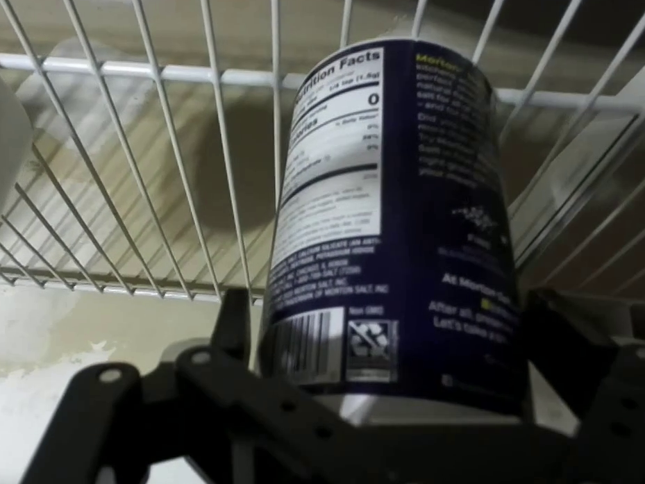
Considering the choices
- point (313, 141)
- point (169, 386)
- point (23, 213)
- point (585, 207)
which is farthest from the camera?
point (23, 213)

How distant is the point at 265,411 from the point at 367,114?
0.333ft

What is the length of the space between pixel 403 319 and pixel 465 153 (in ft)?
0.195

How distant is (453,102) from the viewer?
16.4cm

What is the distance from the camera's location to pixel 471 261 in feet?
0.454

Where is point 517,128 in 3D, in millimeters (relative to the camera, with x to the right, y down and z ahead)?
(86, -50, 231)

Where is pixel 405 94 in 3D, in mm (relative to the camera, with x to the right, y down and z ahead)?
(26, -46, 161)

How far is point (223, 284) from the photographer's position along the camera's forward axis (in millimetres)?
401

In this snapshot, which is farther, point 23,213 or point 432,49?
point 23,213

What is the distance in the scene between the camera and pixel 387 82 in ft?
0.536

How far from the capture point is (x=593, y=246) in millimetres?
313

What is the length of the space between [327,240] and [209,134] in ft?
0.414

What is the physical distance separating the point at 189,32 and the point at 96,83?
0.052m

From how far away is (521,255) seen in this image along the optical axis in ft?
1.076

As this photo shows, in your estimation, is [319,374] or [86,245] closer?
[319,374]

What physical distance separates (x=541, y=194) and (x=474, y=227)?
150 millimetres

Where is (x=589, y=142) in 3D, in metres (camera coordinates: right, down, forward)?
(0.120, -0.045, 0.237)

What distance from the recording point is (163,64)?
0.208 meters

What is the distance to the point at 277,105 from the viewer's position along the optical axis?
22.0 centimetres

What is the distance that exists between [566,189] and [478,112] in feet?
0.414

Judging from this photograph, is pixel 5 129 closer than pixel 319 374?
No

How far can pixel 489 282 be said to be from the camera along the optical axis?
0.139 m

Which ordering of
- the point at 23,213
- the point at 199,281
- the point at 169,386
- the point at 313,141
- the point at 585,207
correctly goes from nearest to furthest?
the point at 169,386, the point at 313,141, the point at 585,207, the point at 23,213, the point at 199,281
